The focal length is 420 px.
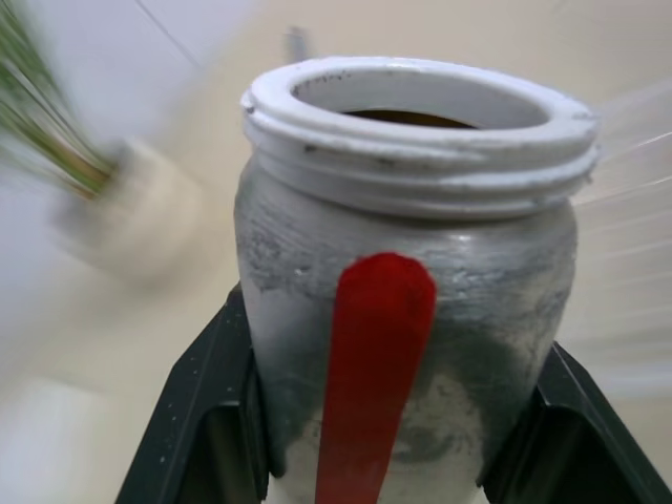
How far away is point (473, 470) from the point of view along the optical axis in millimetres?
63

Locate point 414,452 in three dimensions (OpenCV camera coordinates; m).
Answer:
(0.011, 0.028, 0.057)

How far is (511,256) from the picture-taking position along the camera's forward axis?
5.3 centimetres

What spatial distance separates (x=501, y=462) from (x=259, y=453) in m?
0.038

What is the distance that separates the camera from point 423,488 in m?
0.062

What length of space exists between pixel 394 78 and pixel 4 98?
0.915ft

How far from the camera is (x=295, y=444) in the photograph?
0.061m

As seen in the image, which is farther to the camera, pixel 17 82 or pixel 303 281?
pixel 17 82

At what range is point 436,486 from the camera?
0.206 feet

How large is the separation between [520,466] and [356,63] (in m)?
0.066

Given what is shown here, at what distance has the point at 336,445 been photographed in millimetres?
58

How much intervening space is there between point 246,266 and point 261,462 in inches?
1.26

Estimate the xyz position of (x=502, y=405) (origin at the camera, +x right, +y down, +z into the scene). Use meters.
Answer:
(0.023, 0.021, 0.057)

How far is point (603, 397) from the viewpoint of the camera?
6.1cm

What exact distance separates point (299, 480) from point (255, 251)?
3.7cm

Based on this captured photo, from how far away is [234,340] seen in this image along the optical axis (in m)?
0.065

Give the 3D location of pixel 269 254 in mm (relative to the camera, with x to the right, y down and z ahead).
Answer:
(-9, 0, 55)

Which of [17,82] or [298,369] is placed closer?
[298,369]

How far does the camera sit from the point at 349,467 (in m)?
0.059
